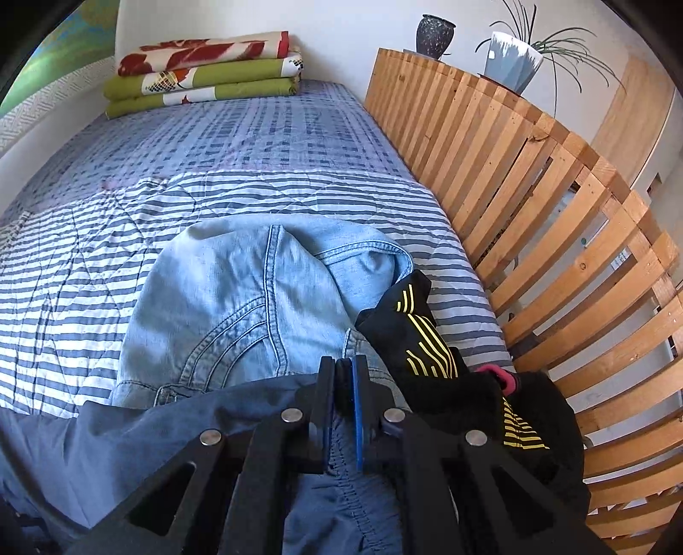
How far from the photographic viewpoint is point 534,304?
0.280 m

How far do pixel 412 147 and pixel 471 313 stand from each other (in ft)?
1.499

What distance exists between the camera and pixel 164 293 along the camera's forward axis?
0.201 meters

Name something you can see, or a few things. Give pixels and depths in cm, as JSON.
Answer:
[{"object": "striped bed", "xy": [239, 200], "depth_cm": 35.8}]

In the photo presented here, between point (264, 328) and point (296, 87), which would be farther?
point (296, 87)

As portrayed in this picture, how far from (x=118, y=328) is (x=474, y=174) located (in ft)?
1.807

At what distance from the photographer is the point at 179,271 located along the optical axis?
0.701ft

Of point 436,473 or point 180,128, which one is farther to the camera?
point 180,128

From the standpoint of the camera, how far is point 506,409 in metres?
0.150

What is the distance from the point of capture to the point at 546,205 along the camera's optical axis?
0.244 m

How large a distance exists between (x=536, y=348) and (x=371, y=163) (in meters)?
0.474

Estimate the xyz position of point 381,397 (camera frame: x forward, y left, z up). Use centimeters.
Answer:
(8.9, -1.4, -3.6)

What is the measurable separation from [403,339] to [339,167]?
0.404 metres

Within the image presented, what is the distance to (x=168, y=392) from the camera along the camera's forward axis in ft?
0.492

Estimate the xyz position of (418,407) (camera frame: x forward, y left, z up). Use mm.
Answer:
(164, -52, -75)

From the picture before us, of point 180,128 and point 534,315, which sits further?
point 180,128

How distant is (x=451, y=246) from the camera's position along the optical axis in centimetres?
38.0

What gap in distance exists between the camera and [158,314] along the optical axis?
189 mm
